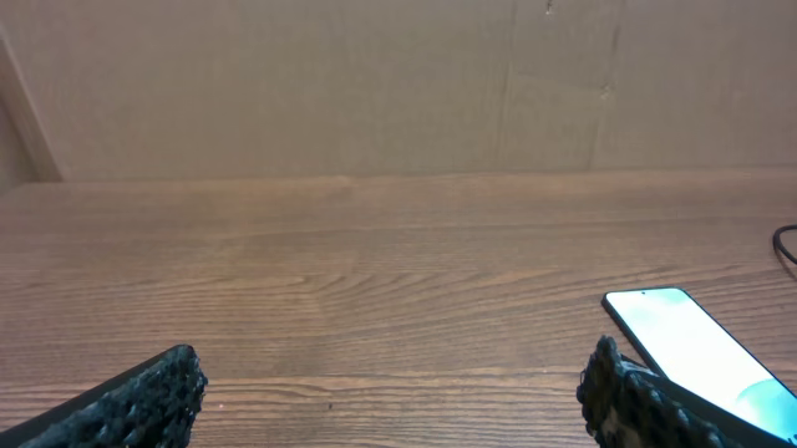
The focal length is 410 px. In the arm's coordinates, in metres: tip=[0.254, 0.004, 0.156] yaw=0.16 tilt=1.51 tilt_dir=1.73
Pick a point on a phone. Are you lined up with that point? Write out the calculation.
Phone: at (688, 349)
Where the gripper would land if lowered straight down: below the image
Gap right in the image ≈ 0.220 m
Gap up in the image ≈ 0.152 m
Image right, in the arm's axes = (cos(yaw), sin(yaw)) = (cos(0.16), sin(0.16)) = (0.987, 0.159)
Image up, in the arm's axes = (-sin(yaw), cos(yaw)) = (-0.159, 0.987)
Move = gap right · image right + gap up · image up = 0.220 · (0.987, 0.159) + 0.152 · (-0.159, 0.987) = (0.193, 0.185) m
Goal = tip + move = (0.254, 0.004) + (0.193, 0.185) = (0.447, 0.189) m
Length of the move = √(0.193² + 0.185²) = 0.267 m
Lined up (within 0.02 m)? 0.267 ≥ 0.02, so no
